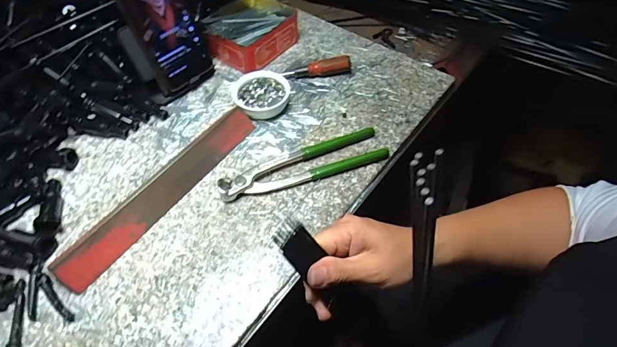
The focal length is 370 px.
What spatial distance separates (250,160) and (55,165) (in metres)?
0.229

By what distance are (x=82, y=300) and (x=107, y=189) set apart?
0.127 metres

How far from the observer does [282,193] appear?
0.420m

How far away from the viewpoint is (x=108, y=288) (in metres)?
0.355

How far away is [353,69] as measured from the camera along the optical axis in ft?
1.817

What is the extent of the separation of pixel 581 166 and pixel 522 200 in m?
1.043

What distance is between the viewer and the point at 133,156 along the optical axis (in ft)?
1.485

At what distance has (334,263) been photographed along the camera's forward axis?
0.304m

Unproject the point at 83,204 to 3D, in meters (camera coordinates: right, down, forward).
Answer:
(-0.250, 0.034, 0.412)

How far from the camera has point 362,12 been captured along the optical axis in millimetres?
671

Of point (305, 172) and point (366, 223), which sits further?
point (305, 172)

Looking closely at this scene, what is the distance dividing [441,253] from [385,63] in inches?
12.91

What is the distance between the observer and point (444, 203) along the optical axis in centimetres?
97.4

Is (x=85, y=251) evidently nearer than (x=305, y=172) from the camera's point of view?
Yes

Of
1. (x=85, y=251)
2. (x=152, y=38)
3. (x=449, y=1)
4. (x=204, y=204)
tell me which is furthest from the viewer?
(x=449, y=1)

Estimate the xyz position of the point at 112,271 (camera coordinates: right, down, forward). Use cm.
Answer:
(-19.1, 9.6, 36.5)

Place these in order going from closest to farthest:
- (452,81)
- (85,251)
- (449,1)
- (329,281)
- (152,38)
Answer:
(329,281) → (85,251) → (152,38) → (452,81) → (449,1)

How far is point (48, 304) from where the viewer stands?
34.5 centimetres

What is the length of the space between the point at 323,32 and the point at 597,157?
41.49 inches

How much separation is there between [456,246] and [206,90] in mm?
383

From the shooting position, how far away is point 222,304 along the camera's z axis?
348 millimetres

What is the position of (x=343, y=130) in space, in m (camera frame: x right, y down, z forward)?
(0.045, -0.056, 0.482)

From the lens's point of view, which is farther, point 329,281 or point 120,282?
point 120,282
